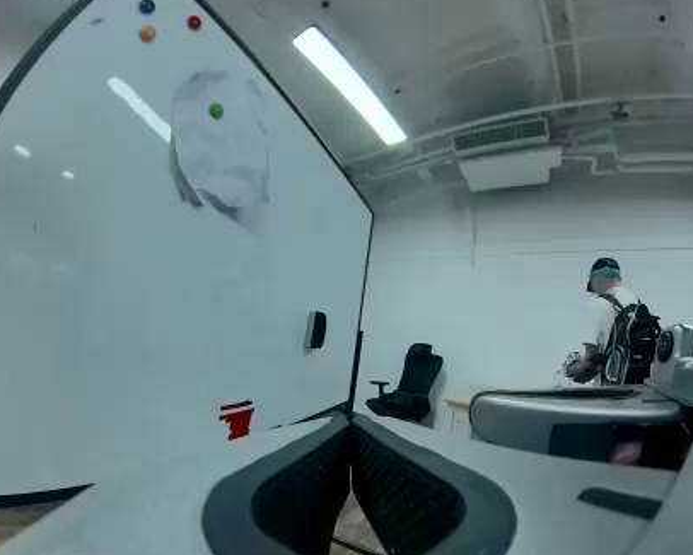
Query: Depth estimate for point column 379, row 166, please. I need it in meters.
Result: 3.001 m
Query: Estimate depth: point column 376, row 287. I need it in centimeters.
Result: 325.5 cm
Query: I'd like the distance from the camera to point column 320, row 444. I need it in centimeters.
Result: 8.0 cm
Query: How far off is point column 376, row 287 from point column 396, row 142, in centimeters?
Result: 173.7 cm
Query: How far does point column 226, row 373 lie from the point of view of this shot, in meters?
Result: 0.500 m
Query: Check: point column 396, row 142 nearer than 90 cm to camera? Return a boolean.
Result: false
